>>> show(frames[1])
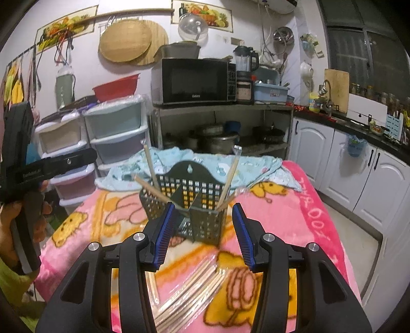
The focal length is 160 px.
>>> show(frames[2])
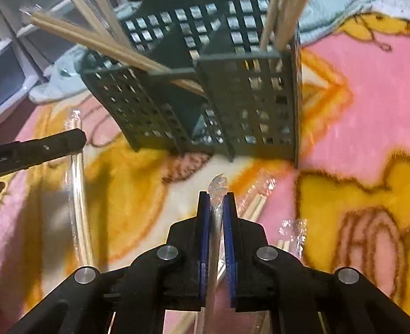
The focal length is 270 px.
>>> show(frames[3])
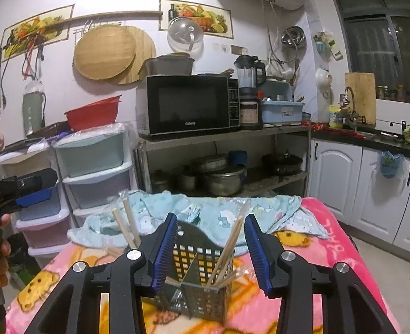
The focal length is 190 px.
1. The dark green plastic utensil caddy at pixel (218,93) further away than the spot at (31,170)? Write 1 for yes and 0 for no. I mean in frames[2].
0
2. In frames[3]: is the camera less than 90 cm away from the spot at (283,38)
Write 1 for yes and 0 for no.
0
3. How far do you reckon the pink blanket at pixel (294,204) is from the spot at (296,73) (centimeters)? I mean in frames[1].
156.7
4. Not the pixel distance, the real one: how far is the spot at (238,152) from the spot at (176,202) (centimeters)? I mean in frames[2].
7.0
